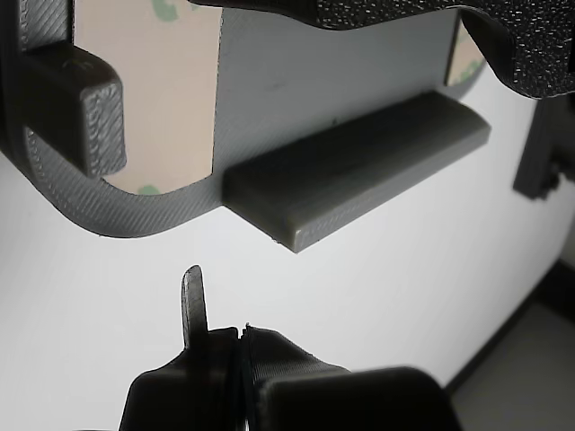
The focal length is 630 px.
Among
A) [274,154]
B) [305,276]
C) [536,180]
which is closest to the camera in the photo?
[274,154]

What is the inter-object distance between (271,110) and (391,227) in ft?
0.687

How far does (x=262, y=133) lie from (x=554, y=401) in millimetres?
832

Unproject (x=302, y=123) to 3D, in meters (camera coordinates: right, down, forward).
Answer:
(0.001, -0.024, 0.141)

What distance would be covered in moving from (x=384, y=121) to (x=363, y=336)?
238 mm

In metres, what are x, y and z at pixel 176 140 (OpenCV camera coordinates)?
(-0.022, -0.017, 0.112)

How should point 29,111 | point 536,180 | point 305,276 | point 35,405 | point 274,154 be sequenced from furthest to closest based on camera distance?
point 536,180 > point 305,276 > point 35,405 > point 274,154 > point 29,111

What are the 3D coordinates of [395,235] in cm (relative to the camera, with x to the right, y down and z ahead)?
(5.4, 0.3, 34.0)

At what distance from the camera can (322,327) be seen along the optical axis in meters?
0.323

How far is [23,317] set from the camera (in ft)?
0.541

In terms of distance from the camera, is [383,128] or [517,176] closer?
[383,128]

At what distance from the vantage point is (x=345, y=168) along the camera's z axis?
0.138 meters

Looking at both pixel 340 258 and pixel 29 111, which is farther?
pixel 340 258

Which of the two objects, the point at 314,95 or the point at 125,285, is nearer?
the point at 314,95

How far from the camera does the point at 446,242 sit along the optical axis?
1.366ft

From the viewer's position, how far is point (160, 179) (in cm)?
11.3

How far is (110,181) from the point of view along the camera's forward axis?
0.343 ft

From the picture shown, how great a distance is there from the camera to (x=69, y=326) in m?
0.180

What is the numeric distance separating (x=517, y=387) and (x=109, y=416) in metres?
0.747

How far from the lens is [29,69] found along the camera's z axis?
0.077 m

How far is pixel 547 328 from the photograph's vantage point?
90.6 cm

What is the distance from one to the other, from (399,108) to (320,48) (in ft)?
0.137

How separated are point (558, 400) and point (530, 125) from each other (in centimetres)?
52.8
